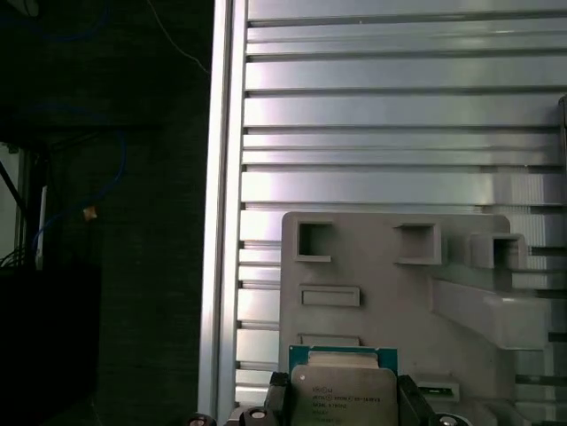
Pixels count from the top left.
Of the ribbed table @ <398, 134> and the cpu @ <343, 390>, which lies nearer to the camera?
cpu
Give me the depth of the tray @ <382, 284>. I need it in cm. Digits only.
33.6
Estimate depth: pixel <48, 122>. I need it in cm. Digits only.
124.7
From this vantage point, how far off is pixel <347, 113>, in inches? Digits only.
14.3
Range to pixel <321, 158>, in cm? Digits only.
36.2
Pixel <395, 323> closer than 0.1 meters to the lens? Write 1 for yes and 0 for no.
0
